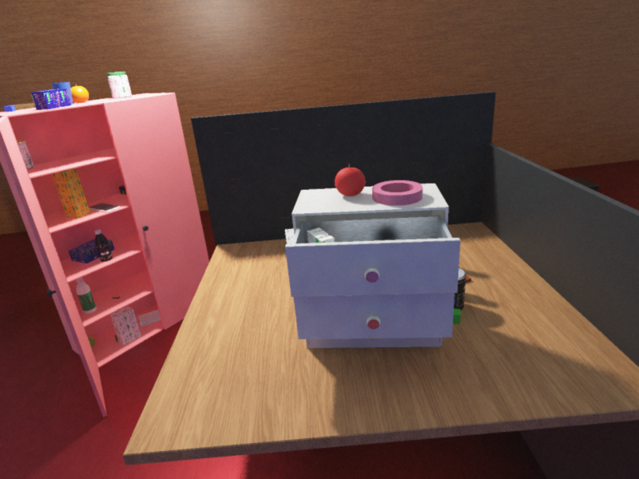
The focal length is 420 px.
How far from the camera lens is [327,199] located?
1.007 metres

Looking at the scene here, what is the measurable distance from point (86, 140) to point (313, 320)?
5.872 ft

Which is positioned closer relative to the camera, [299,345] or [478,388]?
[478,388]

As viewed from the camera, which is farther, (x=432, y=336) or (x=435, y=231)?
(x=435, y=231)

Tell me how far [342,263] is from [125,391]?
158.2cm

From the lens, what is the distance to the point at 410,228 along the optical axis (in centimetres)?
94.9

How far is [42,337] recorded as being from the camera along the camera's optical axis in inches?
93.17

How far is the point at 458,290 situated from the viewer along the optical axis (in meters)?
1.141

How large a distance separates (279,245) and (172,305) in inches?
38.86

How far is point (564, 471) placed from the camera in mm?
1274

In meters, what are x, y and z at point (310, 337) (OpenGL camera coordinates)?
(-0.020, -0.209, -0.904)

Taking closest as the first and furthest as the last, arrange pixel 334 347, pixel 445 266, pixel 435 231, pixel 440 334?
pixel 445 266, pixel 440 334, pixel 435 231, pixel 334 347

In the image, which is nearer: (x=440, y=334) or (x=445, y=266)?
(x=445, y=266)

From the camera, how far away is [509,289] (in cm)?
126.0

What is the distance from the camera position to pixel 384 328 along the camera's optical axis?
88.0 centimetres

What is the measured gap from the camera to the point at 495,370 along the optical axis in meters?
0.957

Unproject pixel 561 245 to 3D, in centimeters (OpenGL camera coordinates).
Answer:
(67.9, -1.7, -118.3)

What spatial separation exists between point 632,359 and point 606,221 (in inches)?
12.45

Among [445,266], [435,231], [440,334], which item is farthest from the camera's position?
[435,231]

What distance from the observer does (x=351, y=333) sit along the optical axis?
891 mm

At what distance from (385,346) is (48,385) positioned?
1.772 meters

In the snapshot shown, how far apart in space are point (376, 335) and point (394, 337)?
0.038 metres

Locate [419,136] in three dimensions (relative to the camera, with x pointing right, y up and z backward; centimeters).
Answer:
(38.1, 39.4, -160.8)
